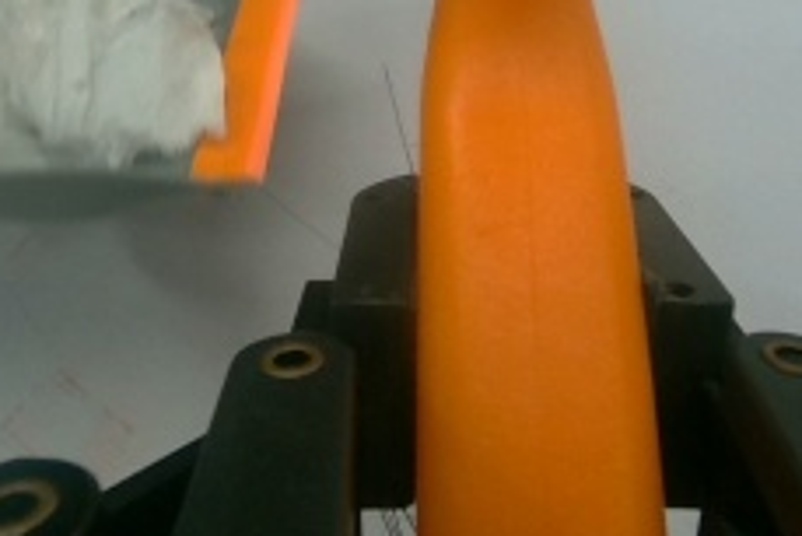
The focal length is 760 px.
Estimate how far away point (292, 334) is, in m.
0.076
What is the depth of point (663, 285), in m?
0.079
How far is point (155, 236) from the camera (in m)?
0.290
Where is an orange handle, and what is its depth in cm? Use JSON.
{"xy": [537, 432], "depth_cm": 6.9}
